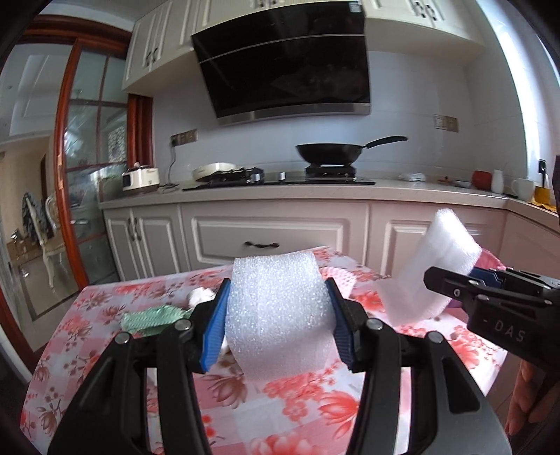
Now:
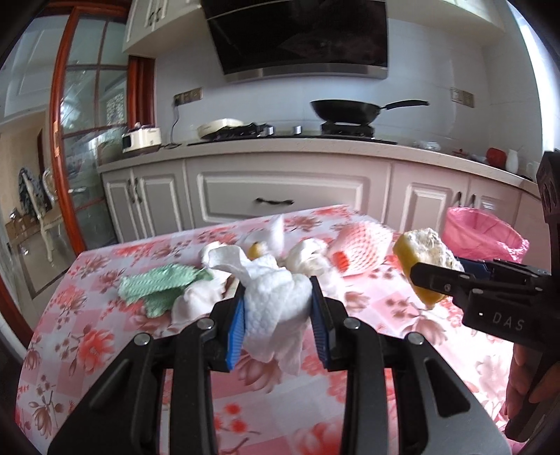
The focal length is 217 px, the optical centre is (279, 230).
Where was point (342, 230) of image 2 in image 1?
hidden
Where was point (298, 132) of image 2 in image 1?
[282, 178]
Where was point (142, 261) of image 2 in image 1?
[140, 299]
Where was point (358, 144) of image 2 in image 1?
[337, 188]
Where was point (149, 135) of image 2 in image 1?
[147, 175]
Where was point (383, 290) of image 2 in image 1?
hidden
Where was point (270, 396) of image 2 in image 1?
[235, 411]
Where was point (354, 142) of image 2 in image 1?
[333, 186]
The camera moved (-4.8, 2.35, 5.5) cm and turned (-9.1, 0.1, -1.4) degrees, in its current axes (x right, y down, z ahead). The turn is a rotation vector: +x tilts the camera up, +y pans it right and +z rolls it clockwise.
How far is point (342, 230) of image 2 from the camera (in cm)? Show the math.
Match in image 1: hidden, so can't triangulate
Depth by eye ≈ 32.5 cm
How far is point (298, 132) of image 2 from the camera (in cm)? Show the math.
Match in image 1: (282, 178)
Lens distortion: too large to triangulate
Depth by eye ≈ 68.6 cm
